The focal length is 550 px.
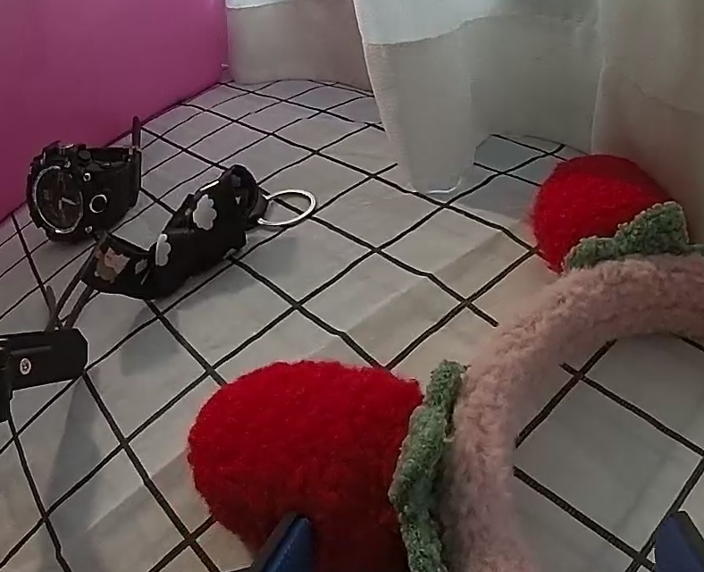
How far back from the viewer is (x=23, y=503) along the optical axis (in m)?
0.16

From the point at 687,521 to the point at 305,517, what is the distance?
0.270 ft

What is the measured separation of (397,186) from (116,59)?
0.846 ft

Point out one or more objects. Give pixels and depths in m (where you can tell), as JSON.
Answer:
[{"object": "watch", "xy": [79, 190], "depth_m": 0.264}, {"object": "strap", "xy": [190, 239], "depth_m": 0.220}, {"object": "metal ring", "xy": [289, 206]}]

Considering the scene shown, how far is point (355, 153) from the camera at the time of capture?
28.8cm

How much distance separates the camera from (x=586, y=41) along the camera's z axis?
0.23 meters

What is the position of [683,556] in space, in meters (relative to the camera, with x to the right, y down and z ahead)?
(0.059, 0.049, 0.078)

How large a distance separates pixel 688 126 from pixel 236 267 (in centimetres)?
18.0

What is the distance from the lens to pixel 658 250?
0.15 meters

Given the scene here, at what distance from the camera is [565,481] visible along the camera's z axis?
13.2cm

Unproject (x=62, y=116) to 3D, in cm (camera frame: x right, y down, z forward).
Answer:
(-21.4, -12.9, 34.6)

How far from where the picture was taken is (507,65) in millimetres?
268

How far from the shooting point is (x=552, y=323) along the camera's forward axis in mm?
136

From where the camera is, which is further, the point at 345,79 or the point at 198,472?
the point at 345,79

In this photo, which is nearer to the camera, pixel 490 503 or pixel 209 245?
pixel 490 503

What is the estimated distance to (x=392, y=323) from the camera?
0.610 feet

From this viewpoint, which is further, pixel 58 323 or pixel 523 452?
pixel 58 323
